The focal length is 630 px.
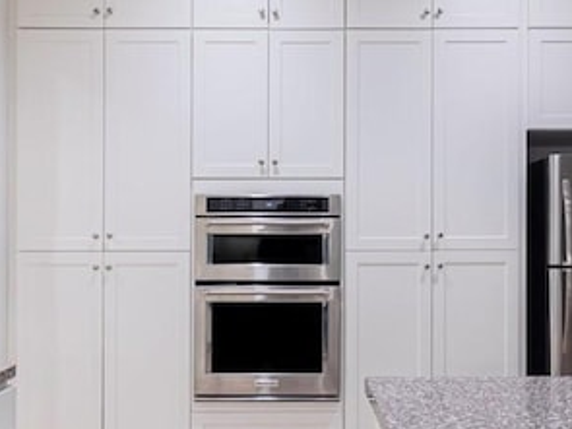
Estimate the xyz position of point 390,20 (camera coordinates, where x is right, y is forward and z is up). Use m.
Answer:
(0.50, 3.09, 0.90)

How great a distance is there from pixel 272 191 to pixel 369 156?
19.2 inches

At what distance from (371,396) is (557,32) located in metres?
2.45

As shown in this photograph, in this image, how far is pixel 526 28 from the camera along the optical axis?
305 centimetres

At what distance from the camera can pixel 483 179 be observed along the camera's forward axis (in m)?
2.99

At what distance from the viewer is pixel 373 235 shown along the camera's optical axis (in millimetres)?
2997

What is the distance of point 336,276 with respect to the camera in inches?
117

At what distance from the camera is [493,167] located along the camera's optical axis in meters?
3.00

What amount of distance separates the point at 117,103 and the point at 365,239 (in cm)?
133

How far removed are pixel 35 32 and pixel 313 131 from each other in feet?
4.52

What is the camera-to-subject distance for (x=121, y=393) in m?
3.00

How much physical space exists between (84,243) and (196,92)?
0.89 metres

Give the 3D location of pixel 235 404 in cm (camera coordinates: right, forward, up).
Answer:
(-24, 296, -91)

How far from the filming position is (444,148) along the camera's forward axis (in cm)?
302

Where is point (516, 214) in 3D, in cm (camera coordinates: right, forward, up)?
(110, 297, 0)

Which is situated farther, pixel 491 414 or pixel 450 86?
pixel 450 86

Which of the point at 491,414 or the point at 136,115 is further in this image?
the point at 136,115

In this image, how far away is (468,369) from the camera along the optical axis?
290 centimetres

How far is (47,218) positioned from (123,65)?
2.64ft

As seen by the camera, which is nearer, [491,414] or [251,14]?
[491,414]

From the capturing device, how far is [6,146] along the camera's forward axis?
3.13 meters
